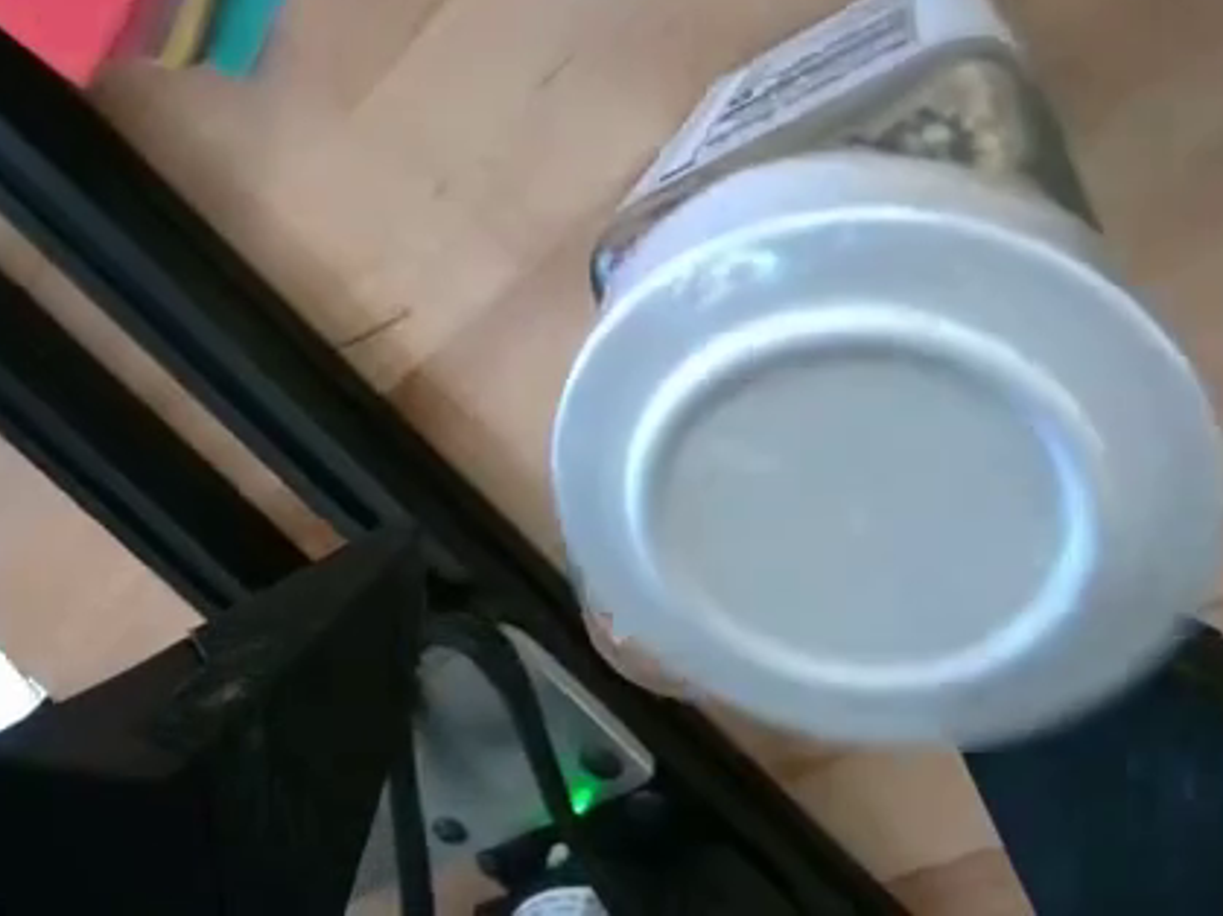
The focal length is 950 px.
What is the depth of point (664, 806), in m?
0.217
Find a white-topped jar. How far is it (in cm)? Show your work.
Location: (894, 459)
Edge pixels: (575, 570), (1113, 277)
Size in the image = √((1113 − 575)² + (570 − 277)²) = 613 px
Actual size ≈ 3.8 cm
Distance from the camera = focal length × actual size / size in the image = 950 × 3.8 / 613 = 5.9 cm
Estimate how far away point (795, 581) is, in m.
0.062
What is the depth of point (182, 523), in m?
0.225
